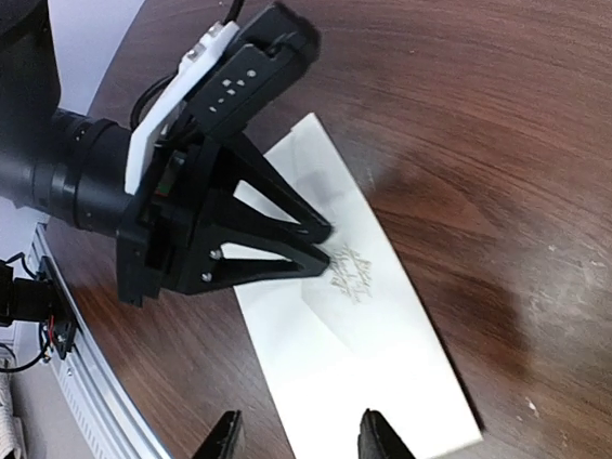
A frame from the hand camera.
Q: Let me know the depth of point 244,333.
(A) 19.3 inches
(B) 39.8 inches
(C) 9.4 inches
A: (C)
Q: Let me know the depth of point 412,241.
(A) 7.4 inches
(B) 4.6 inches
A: (A)
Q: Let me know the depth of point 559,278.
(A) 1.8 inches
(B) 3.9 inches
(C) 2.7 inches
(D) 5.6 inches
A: (D)
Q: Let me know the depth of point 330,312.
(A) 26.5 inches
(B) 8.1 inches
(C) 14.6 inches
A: (B)
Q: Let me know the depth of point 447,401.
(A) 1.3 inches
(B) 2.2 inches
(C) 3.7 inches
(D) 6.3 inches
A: (D)
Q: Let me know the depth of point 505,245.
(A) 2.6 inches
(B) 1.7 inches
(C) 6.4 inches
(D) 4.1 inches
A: (C)
